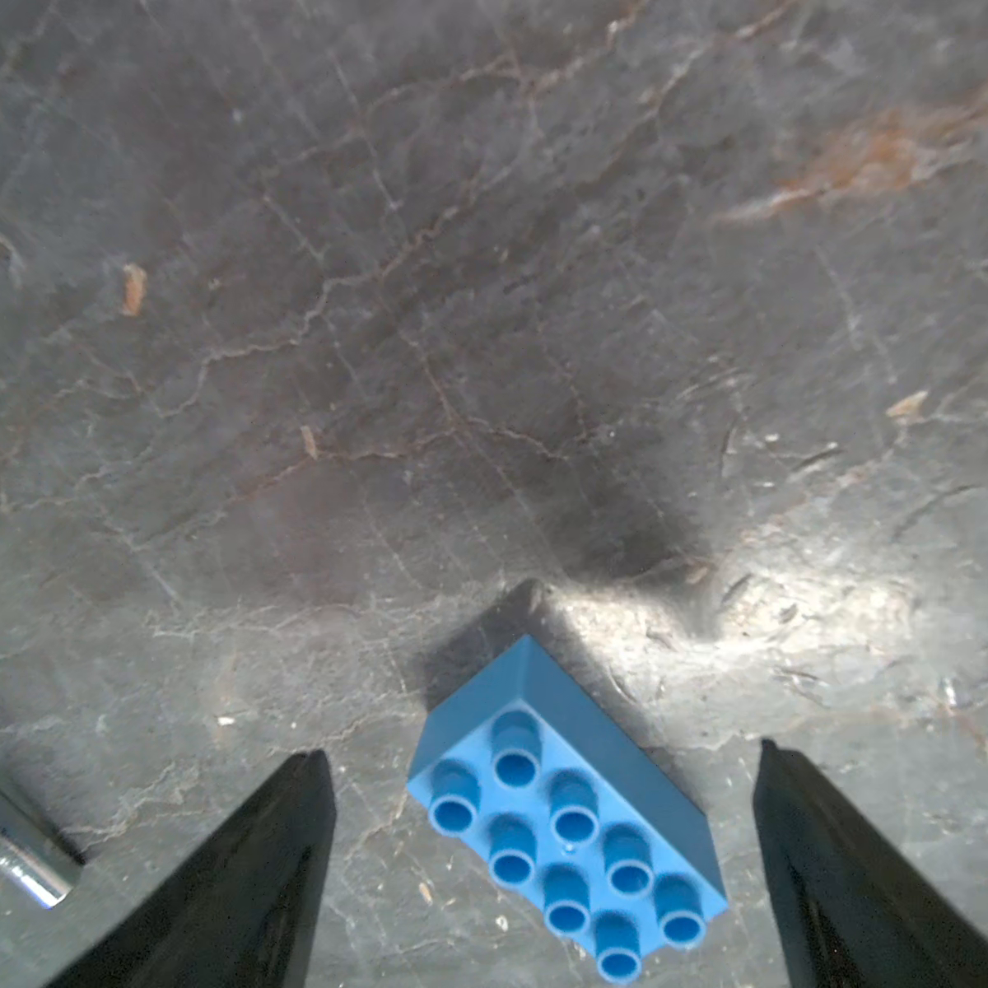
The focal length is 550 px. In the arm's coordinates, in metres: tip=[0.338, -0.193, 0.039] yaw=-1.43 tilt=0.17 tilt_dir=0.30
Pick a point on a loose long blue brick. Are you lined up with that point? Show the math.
Loose long blue brick: pixel (567, 837)
Spot straight below the gripper: (535, 772)
Offset right in the image ≈ 0.006 m
Offset up in the image ≈ -0.014 m
Image right, in the arm's axes = (cos(yaw), sin(yaw)) = (cos(-1.43), sin(-1.43)) = (0.140, -0.990)
Image up, in the arm's axes = (-sin(yaw), cos(yaw)) = (0.990, 0.140)
Move = offset right * image right + offset up * image up = 0.006 * (0.140, -0.990) + (-0.014) * (0.990, 0.140) = (-0.013, -0.008) m
Target = tip + move = (0.338, -0.193) + (-0.013, -0.008) = (0.325, -0.201) m
Length of the move = sqrt((-0.013)^2 + (-0.008)^2) = 0.015 m
Lined up (within 0.02 m)? 0.015 < 0.02, so yes
